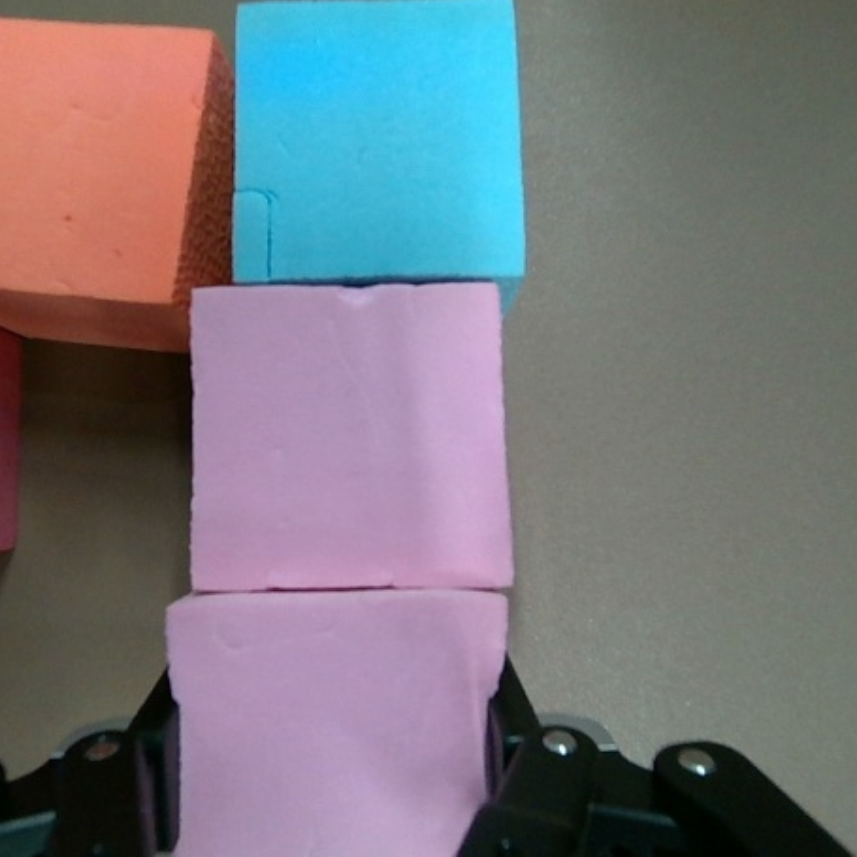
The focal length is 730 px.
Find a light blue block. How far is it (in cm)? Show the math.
Position in the image: (377, 104)
Edges: (236, 149), (520, 149)
Size in the image = 520 - 236 = 284 px
Physical size: about 5.8 cm
Depth = focal length * physical size / size in the image = 730 * 5.8 / 284 = 14.9 cm
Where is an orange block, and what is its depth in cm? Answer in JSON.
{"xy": [68, 193], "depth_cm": 14.8}
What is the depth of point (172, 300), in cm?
14.6
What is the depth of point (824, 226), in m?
0.205
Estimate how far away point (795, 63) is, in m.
0.211
